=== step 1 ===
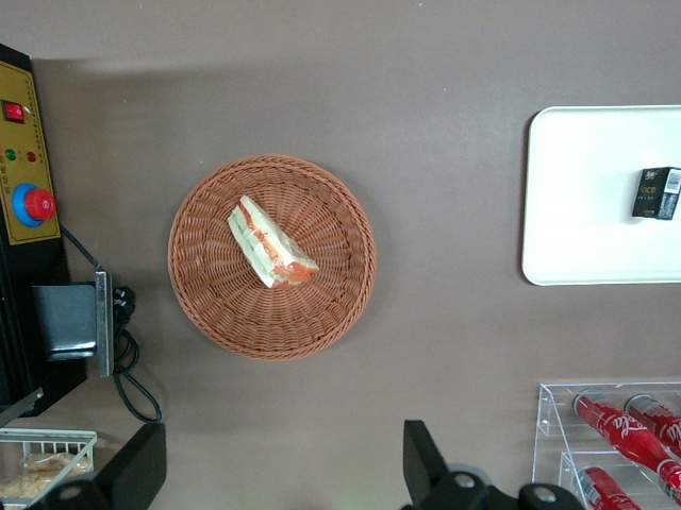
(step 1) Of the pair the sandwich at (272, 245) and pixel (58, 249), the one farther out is pixel (58, 249).
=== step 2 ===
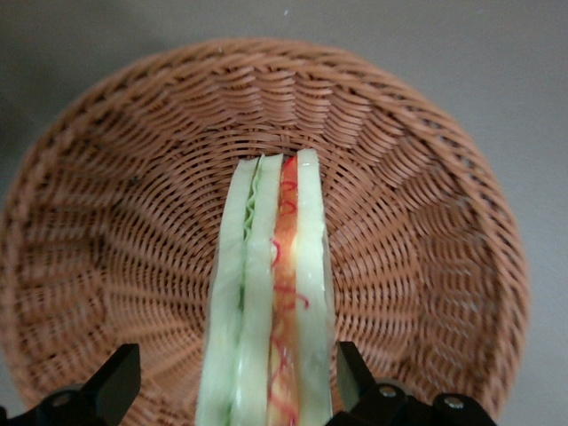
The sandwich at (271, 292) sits 14.7 centimetres from the camera.
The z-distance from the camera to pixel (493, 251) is 17.7 centimetres.
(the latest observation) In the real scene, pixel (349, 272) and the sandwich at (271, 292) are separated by 9.1 centimetres, point to point.
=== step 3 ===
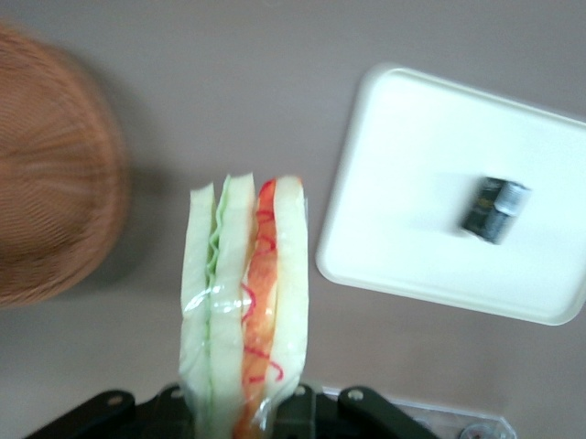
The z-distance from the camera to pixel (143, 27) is 37.6 centimetres.
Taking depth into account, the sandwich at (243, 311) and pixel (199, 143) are 33.9 centimetres apart.
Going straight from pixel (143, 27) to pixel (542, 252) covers 56.0 centimetres.
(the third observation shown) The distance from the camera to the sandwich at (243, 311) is 10.7 centimetres.
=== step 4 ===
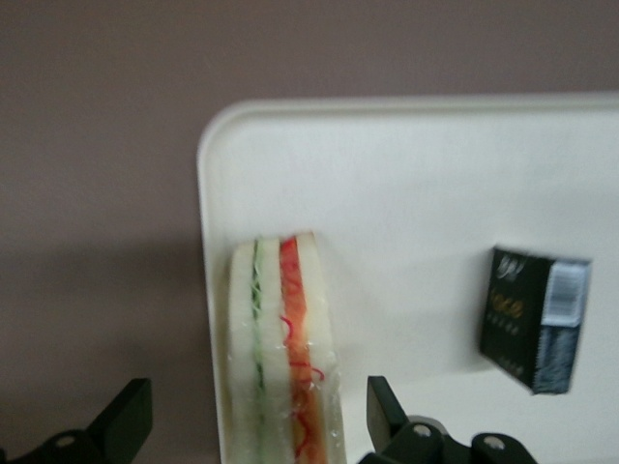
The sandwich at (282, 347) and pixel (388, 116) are 15.3 centimetres apart.
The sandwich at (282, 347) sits 18.1 centimetres from the camera.
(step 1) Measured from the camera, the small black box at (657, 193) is 58.4 centimetres away.
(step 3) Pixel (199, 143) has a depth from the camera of 40.9 centimetres.
